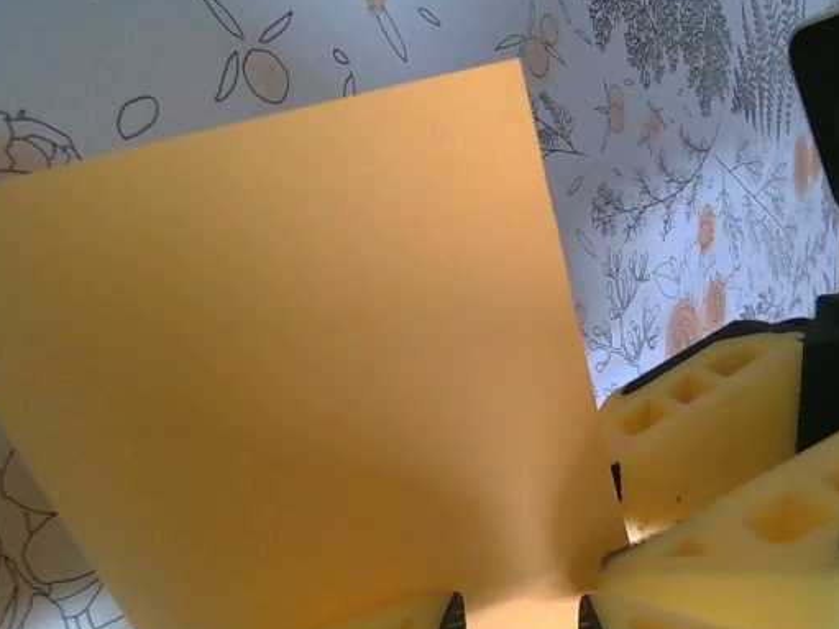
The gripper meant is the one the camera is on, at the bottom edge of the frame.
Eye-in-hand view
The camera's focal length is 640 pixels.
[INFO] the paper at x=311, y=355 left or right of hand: Left.
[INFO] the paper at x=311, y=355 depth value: 80mm.
